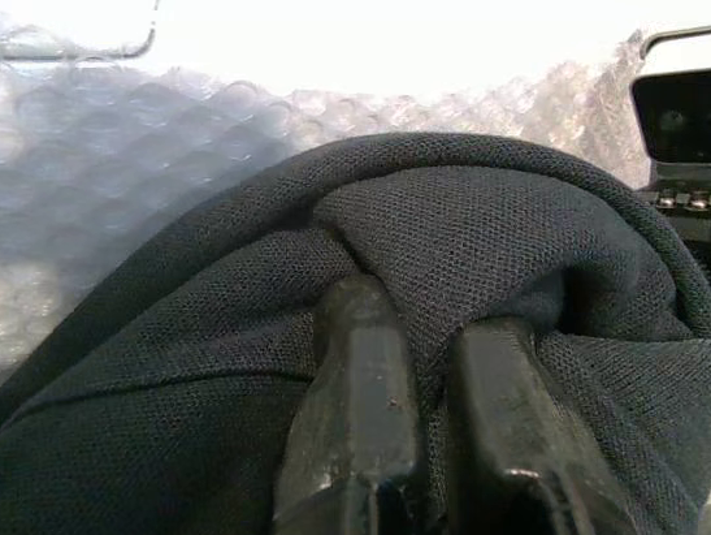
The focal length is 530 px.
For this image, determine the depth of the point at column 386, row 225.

8.5 cm.

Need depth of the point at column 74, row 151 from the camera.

9.6 cm.

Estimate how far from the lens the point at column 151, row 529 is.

8.0 cm.

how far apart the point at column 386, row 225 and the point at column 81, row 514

6.1 cm.

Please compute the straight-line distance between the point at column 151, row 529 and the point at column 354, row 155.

6.8 cm.

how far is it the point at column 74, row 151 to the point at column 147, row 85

1.8 cm.

